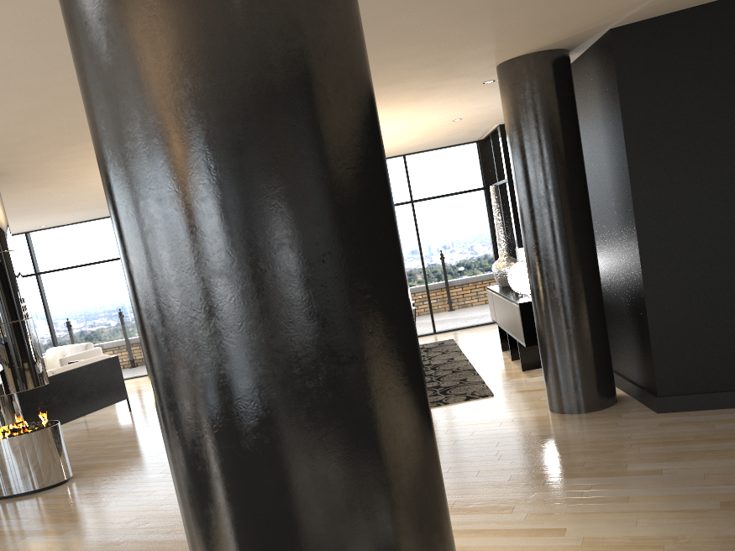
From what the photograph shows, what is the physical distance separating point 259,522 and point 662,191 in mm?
4064

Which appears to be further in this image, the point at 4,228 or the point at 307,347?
the point at 4,228

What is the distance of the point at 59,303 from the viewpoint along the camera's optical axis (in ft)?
41.8

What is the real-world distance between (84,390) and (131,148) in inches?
297

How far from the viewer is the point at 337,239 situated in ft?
7.23

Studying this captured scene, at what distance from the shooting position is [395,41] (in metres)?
4.51

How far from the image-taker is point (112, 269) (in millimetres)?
12663

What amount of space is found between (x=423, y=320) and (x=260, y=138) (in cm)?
939

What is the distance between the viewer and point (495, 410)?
20.6 feet

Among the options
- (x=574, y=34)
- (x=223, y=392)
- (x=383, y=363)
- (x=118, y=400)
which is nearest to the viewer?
(x=223, y=392)

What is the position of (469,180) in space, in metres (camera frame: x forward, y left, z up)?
(11.22, -1.52, 1.41)

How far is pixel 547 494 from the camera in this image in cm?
420

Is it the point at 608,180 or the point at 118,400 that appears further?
the point at 118,400

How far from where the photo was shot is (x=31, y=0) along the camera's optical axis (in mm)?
2933

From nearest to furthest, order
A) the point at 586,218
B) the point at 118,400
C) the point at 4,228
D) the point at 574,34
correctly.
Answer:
1. the point at 574,34
2. the point at 586,218
3. the point at 4,228
4. the point at 118,400

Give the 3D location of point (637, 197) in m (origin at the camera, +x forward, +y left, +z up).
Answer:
(5.24, -1.90, 0.54)

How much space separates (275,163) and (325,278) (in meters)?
0.35

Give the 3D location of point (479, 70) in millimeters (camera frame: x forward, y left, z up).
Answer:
(5867, -863, 1566)

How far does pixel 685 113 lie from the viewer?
506 centimetres

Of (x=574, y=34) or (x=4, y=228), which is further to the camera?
(x=4, y=228)

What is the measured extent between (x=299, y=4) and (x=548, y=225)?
12.5ft

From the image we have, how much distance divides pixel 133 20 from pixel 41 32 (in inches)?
58.2

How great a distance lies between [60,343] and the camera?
41.9 feet
